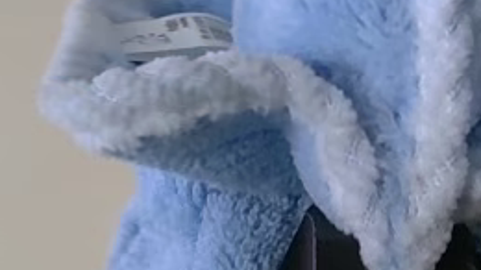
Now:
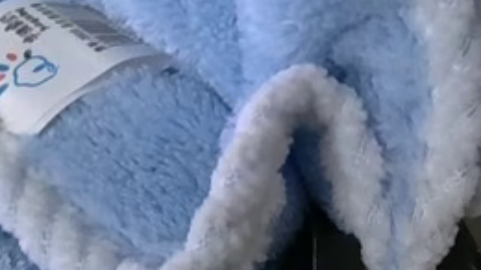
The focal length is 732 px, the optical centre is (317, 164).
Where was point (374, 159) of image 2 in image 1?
moved
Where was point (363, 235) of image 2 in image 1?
moved
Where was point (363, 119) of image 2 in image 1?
moved
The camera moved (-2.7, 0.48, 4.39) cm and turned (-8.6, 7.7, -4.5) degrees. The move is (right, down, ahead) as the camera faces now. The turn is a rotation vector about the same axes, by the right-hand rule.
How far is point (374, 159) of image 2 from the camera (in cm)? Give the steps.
Same point in image 1: it moved, so can't triangulate
Estimated depth ≈ 9.4 cm
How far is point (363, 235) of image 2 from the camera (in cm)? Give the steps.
Same point in image 1: it moved, so can't triangulate
Estimated depth ≈ 9.4 cm
